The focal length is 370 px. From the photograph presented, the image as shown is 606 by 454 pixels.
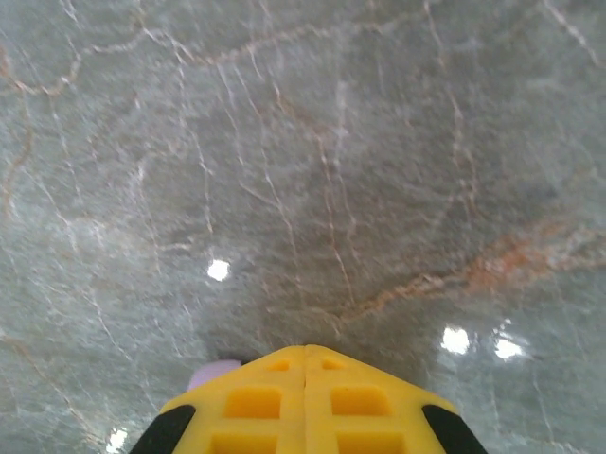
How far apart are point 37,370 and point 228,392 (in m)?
0.101

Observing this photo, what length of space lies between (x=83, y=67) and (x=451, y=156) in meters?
0.078

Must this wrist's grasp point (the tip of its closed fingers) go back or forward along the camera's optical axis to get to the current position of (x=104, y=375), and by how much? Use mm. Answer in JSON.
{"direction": "forward", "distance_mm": 25}

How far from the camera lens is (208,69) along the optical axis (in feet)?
0.235

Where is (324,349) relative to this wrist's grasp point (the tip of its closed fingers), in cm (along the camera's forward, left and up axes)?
(-0.7, -0.4, 0.6)

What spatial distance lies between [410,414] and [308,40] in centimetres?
6.6

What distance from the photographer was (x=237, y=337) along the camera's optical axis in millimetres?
97

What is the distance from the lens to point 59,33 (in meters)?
0.077

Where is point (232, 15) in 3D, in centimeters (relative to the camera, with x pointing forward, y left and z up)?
(6.7, 1.4, 3.8)

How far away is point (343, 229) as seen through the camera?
0.253 ft

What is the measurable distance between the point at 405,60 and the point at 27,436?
191 millimetres

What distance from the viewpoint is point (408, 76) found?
63mm

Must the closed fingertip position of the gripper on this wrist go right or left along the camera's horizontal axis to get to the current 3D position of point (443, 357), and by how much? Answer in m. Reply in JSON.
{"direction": "right", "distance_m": 0.030}

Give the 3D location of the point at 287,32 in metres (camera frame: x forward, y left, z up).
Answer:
(0.065, 0.003, 0.034)

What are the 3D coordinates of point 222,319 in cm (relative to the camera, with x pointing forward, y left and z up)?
(9.6, 2.2, -2.5)

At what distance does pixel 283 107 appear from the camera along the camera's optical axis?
0.071 metres

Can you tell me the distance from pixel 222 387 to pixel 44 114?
0.075 m

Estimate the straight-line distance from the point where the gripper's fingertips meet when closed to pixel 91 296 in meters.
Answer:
0.065

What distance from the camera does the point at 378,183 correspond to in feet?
0.235

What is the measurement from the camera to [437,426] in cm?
5.7

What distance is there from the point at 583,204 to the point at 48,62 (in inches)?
4.36

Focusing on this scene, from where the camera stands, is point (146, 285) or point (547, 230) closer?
point (547, 230)

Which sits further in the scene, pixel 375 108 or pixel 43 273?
pixel 43 273

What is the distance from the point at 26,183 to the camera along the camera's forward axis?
0.314 feet

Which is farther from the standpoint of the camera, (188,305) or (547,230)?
(188,305)
